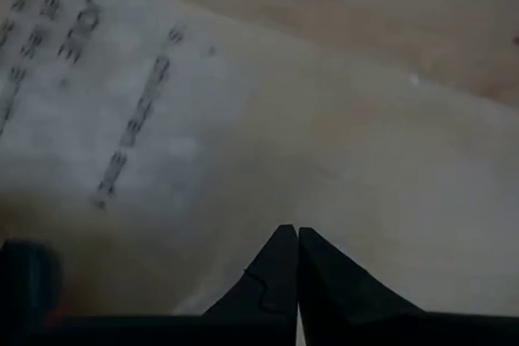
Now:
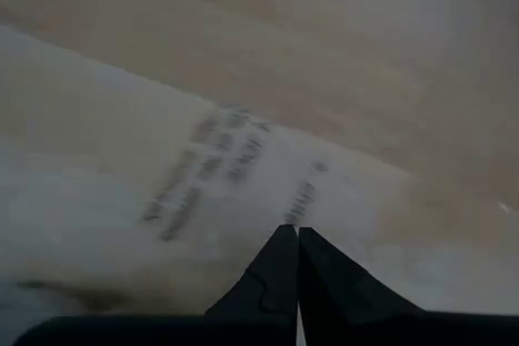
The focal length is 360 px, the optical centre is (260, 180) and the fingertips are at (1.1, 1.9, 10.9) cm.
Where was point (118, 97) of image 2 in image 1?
out of view
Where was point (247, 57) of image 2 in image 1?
out of view
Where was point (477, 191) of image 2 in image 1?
[381, 61]
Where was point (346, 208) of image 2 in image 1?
[211, 87]
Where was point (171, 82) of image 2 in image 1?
out of view
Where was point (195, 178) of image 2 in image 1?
[18, 57]
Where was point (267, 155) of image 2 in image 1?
[109, 23]
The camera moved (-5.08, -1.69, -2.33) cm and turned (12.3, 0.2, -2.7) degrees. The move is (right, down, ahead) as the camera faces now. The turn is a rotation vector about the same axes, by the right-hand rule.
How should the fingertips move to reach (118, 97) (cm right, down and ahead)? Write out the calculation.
In image 1: out of view, so can't triangulate
Depth ~ 14.5 cm
Right of the camera = (x - centre x) * depth / focal length = (118 - 260) * 14.5 / 360 = -5.7 cm
Down from the camera = (y - centre y) * depth / focal length = (97 - 180) * 14.5 / 360 = -3.3 cm
From the fingertips = (right, down, depth) - fingertips = (-5.7, -3.3, 14.5) - (1.1, 1.9, 10.9) = (-6.8, -5.2, 3.6) cm
Between the fingers? no
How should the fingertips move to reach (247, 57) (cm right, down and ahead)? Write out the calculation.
In image 1: out of view, so can't triangulate
Depth ~ 15.3 cm
Right of the camera = (x - centre x) * depth / focal length = (247 - 260) * 15.3 / 360 = -0.6 cm
Down from the camera = (y - centre y) * depth / focal length = (57 - 180) * 15.3 / 360 = -5.2 cm
From the fingertips = (right, down, depth) - fingertips = (-0.6, -5.2, 15.3) - (1.1, 1.9, 10.9) = (-1.7, -7.1, 4.4) cm
Between the fingers? no
